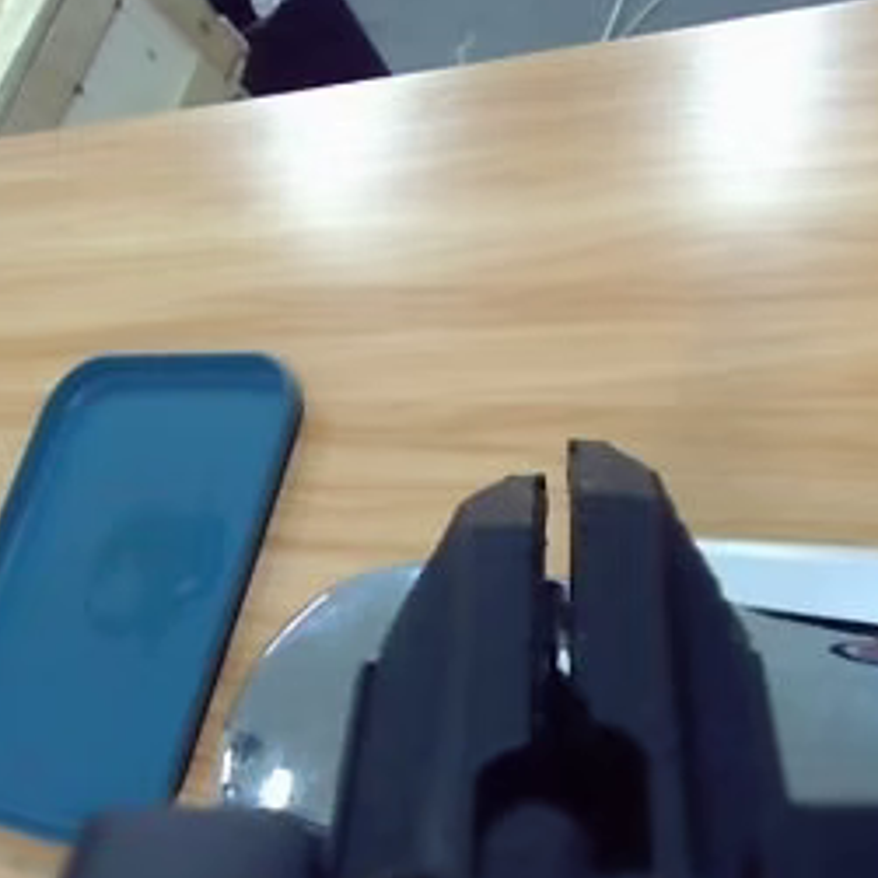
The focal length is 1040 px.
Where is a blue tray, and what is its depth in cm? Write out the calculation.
Location: (103, 589)
Edge pixels: (21, 831), (186, 356)
Apparent size = √((186 - 21)² + (831 - 356)²) = 503 px
Physical size ≈ 23.5 cm
Depth = focal length × physical size / apparent size = 1040 × 23.5 / 503 = 48.6 cm
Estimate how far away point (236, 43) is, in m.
1.31
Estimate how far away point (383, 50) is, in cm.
175.3
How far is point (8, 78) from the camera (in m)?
1.03
